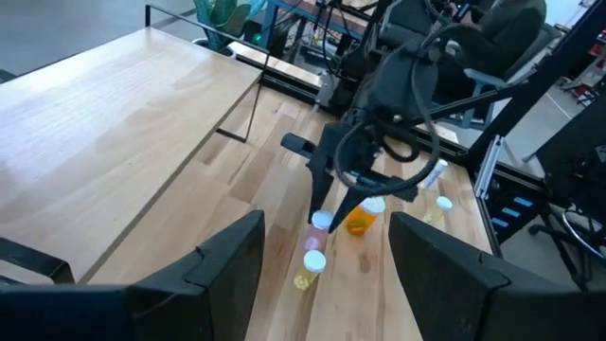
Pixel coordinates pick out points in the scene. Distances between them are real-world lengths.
The segment joining the point at [78, 200] and the point at [332, 209] has a length of 37.5cm.
Of the point at [332, 209] and the point at [352, 195], the one with the larger depth is the point at [332, 209].
The point at [274, 153] is at a depth of 59.5cm.
In this image, the point at [575, 278] is behind the point at [78, 200] by roughly 171.4cm.
The camera sees the point at [122, 56] at a depth of 40.5cm.
